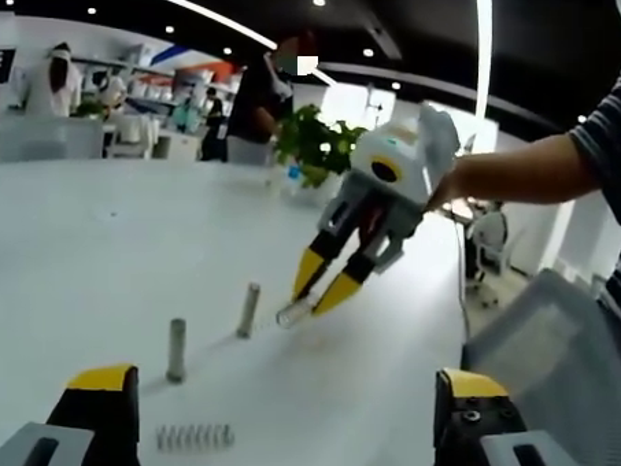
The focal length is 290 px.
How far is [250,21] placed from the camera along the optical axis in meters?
3.743

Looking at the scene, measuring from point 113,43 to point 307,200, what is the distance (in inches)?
199.31

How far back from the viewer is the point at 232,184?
961mm

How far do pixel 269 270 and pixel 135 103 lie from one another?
4781 millimetres

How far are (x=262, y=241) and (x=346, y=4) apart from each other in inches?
148.66

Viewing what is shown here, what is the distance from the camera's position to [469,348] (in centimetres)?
35.6

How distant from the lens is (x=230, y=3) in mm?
3190

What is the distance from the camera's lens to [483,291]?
2947 millimetres

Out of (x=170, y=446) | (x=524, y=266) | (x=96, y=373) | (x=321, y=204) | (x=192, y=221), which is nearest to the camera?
(x=96, y=373)

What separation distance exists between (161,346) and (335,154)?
784mm

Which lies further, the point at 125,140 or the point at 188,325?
the point at 125,140

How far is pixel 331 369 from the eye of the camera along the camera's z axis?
0.855 feet

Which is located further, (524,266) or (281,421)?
(524,266)

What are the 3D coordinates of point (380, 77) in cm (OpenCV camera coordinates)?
(135.3, -292.1, 479.7)

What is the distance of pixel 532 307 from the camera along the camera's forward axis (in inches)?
11.51

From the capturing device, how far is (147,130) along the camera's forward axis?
2363mm

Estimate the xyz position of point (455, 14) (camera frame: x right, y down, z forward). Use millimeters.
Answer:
(1694, -2461, 2270)

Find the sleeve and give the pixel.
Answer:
(609, 133)
